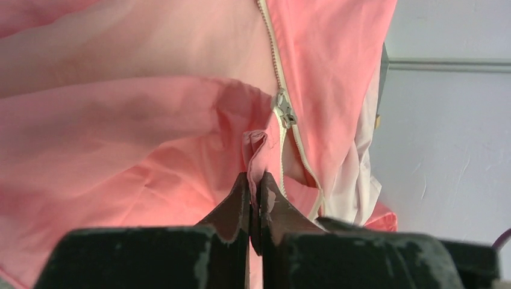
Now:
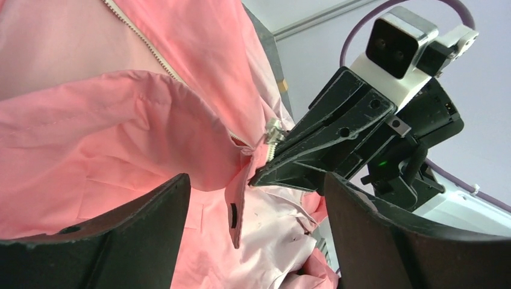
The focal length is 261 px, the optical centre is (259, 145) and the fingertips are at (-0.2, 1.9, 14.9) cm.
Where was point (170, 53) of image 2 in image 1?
[290, 60]
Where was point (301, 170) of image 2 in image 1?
out of view
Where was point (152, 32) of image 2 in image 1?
[283, 32]
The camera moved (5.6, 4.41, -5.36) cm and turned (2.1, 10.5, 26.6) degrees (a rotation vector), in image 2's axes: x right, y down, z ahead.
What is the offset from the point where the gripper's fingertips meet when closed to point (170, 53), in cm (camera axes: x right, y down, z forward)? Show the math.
In image 1: (290, 60)
Lens distortion: small
With the camera's turn undone = (290, 60) rotated by (-2.1, -10.5, -26.6) degrees = (205, 76)
Disparity in x = 205 - 170 = 35 px
Pixels from centre = 205 - 259 = -54 px
Depth = (focal length · move right - pixels from centre · move ahead) / disparity = (261 · 5.6 - (-54) · (-5.36)) / 35 = (1461.6 - 289.44) / 35 = 1172.16 / 35 = 33.5 cm
Right of the camera = (x - centre x) · depth / focal length = (170 - 259) · 33.5 / 261 = -11.4 cm
Down from the camera = (y - centre y) · depth / focal length = (53 - 145) · 33.5 / 261 = -11.8 cm
From the fingertips = (right, down, depth) - fingertips = (-11.4, -11.8, 33.5) - (-0.2, 1.9, 14.9) = (-11.2, -13.7, 18.6) cm
Would closing now pinch that exact spot? no
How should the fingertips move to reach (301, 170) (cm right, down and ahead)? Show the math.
In image 1: out of view, so can't triangulate
Depth ≈ 21.9 cm
Right of the camera = (x - centre x) · depth / focal length = (301 - 259) · 21.9 / 261 = 3.5 cm
Down from the camera = (y - centre y) · depth / focal length = (170 - 145) · 21.9 / 261 = 2.1 cm
From the fingertips = (right, down, depth) - fingertips = (3.5, 2.1, 21.9) - (-0.2, 1.9, 14.9) = (3.7, 0.2, 7.0) cm
Would closing now pinch that exact spot? no
